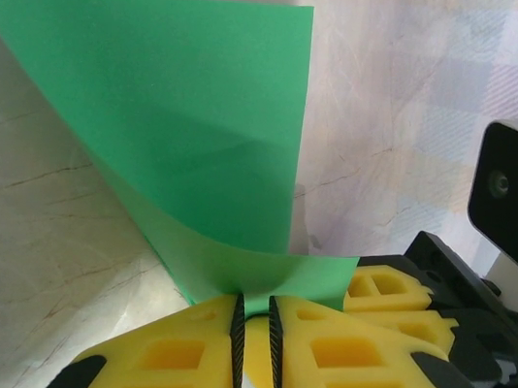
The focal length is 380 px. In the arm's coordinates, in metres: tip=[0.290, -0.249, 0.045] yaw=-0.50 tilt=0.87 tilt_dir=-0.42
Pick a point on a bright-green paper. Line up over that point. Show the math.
Bright-green paper: pixel (179, 92)
Going straight down, the gripper lands at: (246, 308)
Offset right in the picture ≈ 0.002 m
Offset up in the picture ≈ 0.051 m
Picture right, in the arm's axes = (cos(yaw), sin(yaw)) = (cos(-0.50), sin(-0.50)) = (0.878, -0.479)
Picture up, in the arm's axes = (-sin(yaw), cos(yaw)) = (0.479, 0.878)
Move = offset right × picture right + offset up × picture up = 0.002 × (0.878, -0.479) + 0.051 × (0.479, 0.878) = (0.026, 0.044) m
Goal = tip + move = (0.290, -0.249) + (0.026, 0.044) = (0.316, -0.205) m
Distance to move = √(0.026² + 0.044²) = 0.051 m
Lined up before the move (within 0.02 m)? 0.051 ≥ 0.02, so no
